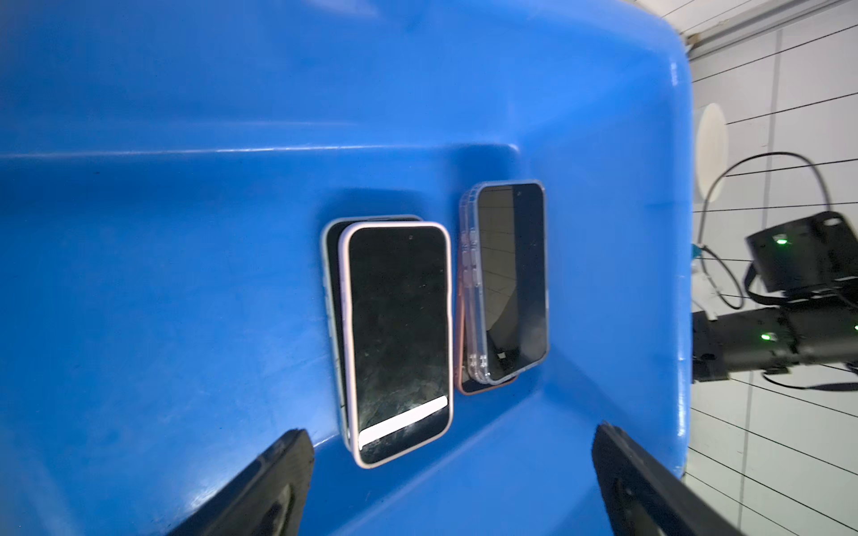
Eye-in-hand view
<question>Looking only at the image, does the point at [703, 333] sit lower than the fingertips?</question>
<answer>No.</answer>
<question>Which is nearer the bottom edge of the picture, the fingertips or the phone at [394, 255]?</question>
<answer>The fingertips.</answer>
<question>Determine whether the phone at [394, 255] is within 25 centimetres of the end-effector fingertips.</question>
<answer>Yes.</answer>
